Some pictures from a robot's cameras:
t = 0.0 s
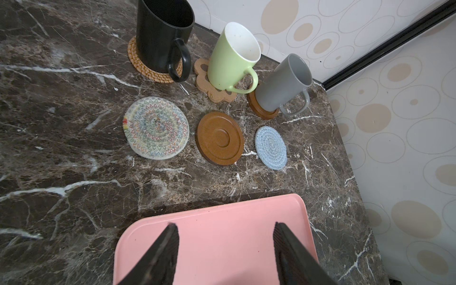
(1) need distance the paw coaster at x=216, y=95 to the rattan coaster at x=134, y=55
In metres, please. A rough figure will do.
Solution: 0.17
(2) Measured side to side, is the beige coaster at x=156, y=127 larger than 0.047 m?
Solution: yes
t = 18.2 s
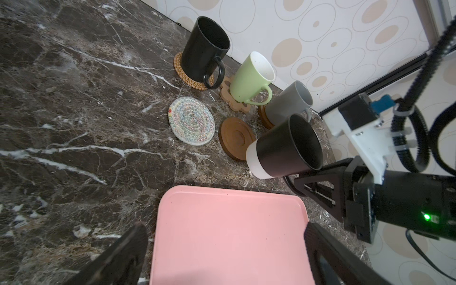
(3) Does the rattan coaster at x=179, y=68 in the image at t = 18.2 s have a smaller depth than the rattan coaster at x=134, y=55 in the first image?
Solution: no
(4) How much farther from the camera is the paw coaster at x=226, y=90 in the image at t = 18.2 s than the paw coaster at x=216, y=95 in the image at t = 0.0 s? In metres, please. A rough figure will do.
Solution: 0.08
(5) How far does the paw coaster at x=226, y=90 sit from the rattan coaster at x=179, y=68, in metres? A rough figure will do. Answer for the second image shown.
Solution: 0.13
